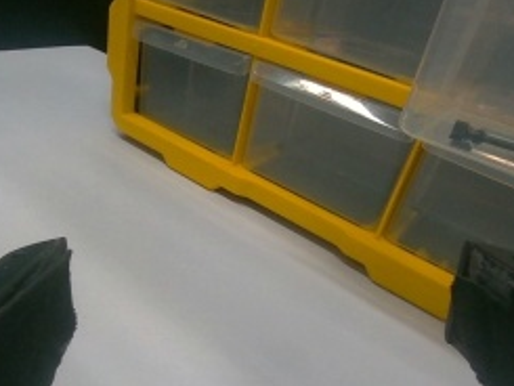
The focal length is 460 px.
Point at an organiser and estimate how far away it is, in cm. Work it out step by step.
Pixel: (330, 145)
Edges: (254, 122), (399, 173)
Size in pixels = √((399 - 254)² + (173 - 122)²) = 154 px
Actual size ≈ 10.8 cm
Depth = focal length · actual size / size in pixels = 460 · 10.8 / 154 = 32.3 cm
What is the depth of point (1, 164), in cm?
34.8
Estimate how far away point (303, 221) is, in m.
0.33
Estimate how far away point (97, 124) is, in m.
0.44
